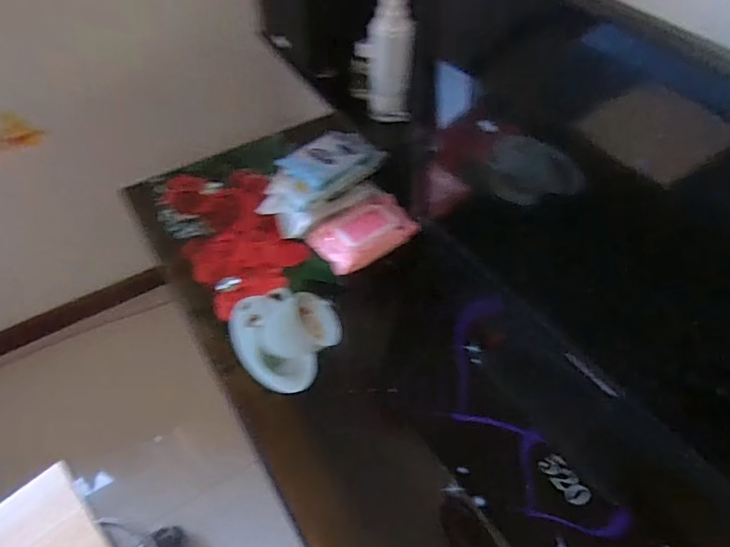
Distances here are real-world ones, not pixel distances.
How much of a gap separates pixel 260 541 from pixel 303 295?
0.83 m

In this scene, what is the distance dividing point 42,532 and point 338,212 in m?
0.72

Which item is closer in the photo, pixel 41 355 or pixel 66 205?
pixel 66 205

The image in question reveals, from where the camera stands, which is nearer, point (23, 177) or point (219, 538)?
point (219, 538)

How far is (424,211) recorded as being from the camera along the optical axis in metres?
0.81

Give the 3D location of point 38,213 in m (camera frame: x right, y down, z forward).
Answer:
(-0.994, -0.182, 1.517)

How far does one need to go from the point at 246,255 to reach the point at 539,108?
22.40 inches

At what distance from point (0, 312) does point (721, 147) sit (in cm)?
187.4

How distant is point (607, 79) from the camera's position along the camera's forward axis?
78.9 centimetres

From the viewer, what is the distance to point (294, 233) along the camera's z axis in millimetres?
797

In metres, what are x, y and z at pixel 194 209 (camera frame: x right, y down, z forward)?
(-0.301, -0.113, 0.880)

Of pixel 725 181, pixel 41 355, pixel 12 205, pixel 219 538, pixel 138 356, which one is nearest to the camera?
pixel 725 181

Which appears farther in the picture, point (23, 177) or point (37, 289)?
point (37, 289)

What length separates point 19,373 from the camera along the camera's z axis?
1810 mm

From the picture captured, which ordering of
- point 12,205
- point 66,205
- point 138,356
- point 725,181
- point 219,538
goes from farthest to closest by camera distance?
point 138,356
point 66,205
point 12,205
point 219,538
point 725,181

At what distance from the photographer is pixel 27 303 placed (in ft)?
5.33

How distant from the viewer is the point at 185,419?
8.572 feet

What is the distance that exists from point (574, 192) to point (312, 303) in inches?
17.66

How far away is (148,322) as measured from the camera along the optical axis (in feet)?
7.59

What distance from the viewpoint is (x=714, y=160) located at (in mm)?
690

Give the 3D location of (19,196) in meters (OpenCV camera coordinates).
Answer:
(-0.996, -0.221, 1.440)

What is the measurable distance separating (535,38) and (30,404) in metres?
2.11

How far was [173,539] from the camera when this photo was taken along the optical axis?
1.16m
